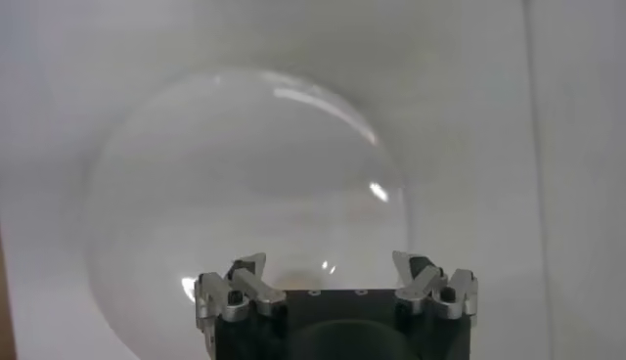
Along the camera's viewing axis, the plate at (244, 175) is 0.32 meters out.
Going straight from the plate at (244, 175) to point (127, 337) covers 0.18 meters.
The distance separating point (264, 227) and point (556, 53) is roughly 0.34 meters.
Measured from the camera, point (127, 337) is 0.30 meters away.
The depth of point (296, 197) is 0.33 meters.
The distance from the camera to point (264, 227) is 0.33 meters.
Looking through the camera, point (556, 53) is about 0.33 meters away.
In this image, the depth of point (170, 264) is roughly 0.31 meters.
